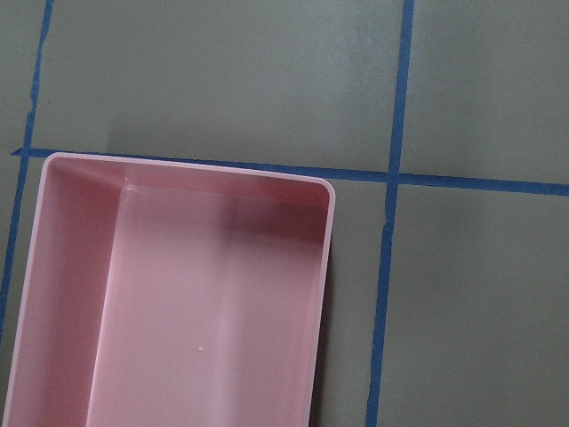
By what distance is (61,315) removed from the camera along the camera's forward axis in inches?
14.76

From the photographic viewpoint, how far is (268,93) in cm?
42.2

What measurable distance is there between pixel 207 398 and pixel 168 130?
0.28m

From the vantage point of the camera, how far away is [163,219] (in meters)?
0.43

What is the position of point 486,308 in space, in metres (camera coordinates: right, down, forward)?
(0.182, 0.087, 0.371)

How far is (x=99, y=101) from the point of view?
1.491 feet

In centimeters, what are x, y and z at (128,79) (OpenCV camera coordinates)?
(-17.2, -14.5, 45.1)

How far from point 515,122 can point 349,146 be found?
0.15 meters

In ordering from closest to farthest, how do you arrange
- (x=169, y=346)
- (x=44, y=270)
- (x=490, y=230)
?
(x=44, y=270) < (x=490, y=230) < (x=169, y=346)

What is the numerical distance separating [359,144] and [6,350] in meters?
0.44

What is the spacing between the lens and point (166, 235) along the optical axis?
424mm

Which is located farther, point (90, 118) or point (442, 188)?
point (90, 118)

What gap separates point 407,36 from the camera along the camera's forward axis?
1.322 feet

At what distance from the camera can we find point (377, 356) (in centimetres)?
38.3

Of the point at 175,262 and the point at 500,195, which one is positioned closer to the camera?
the point at 500,195

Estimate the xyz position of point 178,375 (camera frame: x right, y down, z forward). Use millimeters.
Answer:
(-107, 163, 410)

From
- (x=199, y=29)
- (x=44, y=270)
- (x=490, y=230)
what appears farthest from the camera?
(x=199, y=29)

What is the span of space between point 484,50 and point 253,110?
0.23 metres

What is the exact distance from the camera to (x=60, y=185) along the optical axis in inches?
14.10

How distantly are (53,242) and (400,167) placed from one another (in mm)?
321

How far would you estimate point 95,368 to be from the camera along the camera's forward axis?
0.42m

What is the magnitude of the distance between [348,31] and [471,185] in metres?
0.19

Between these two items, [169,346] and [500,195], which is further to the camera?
[169,346]
